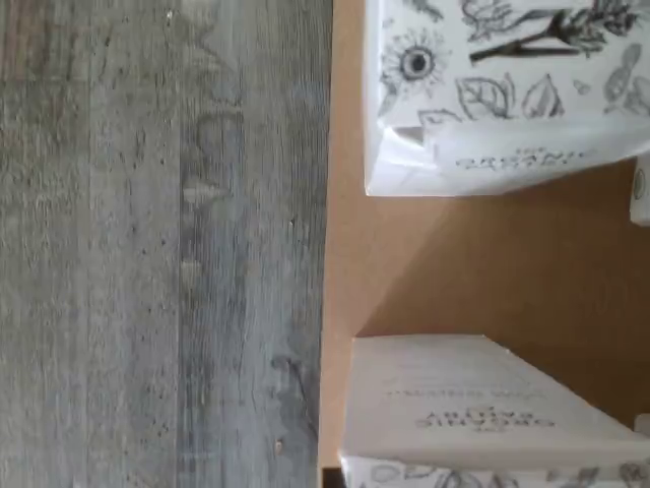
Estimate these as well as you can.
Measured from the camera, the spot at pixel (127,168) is 37.4 centimeters away.
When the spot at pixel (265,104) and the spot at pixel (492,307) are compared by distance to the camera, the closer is the spot at pixel (492,307).
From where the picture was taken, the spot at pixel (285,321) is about 37.6 centimeters away.
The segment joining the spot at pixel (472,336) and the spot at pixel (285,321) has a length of 12.5 centimeters.
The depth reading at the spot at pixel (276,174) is 37.3 centimeters.
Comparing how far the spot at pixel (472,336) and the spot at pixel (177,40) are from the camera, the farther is the spot at pixel (177,40).
